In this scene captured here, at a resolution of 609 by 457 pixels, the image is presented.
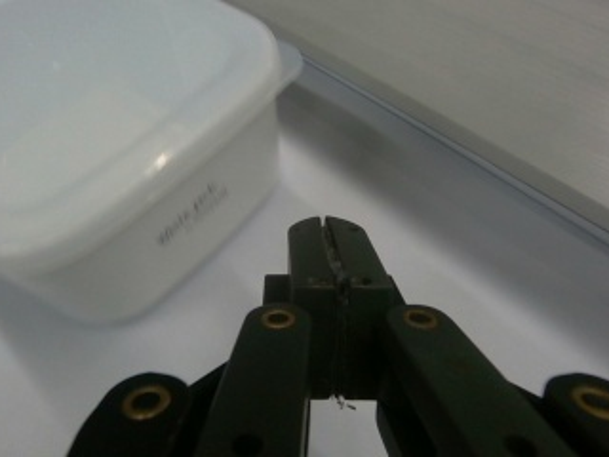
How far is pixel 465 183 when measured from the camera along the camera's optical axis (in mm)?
179

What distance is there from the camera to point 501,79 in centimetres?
19.0

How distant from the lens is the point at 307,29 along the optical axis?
21.4 cm

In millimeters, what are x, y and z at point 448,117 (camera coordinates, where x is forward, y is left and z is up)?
(179, -61, 48)

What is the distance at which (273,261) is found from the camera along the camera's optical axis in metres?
0.162

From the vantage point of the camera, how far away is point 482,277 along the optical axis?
157 millimetres

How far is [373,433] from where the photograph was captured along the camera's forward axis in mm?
130

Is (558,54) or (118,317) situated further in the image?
(558,54)

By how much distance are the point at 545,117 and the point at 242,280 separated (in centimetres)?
14.3

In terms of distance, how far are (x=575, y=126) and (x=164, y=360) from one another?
0.610 feet

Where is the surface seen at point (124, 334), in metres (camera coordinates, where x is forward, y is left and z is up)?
(0.148, 0.066, -0.039)

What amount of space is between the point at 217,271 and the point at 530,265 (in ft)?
0.390

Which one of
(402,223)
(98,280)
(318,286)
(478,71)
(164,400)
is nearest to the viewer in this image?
(164,400)

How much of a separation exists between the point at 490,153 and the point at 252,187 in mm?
99

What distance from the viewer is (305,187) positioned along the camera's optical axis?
7.09 inches

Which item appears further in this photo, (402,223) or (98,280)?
(402,223)

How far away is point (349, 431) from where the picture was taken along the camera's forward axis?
13.1 cm

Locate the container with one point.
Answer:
[86,162]
